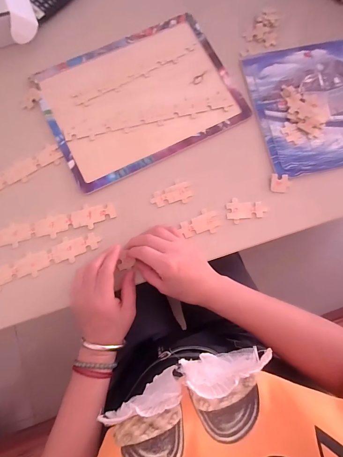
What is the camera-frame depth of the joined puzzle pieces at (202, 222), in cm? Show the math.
Edges: (183, 235), (219, 215)
Physical span across the view ≈ 6.1 cm
Apparent span = √((219 - 183)² + (235 - 215)²) = 41 px
Focal length ≈ 270 px
Distance from the camera = focal length · physical span / apparent span = 270 · 6.1 / 41 = 40.2 cm
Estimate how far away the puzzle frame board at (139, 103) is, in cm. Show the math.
Edges: (53, 137), (219, 58)
Physical span across the view ≈ 29.2 cm
Apparent span = √((219 - 53)² + (137 - 58)²) = 184 px
Distance from the camera = focal length · physical span / apparent span = 270 · 29.2 / 184 = 42.8 cm
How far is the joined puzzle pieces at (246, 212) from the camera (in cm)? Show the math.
Edges: (225, 205), (267, 211)
Physical span across the view ≈ 6.3 cm
Apparent span = √((267 - 225)² + (211 - 205)²) = 42 px
Distance from the camera = focal length · physical span / apparent span = 270 · 6.3 / 42 = 40.5 cm
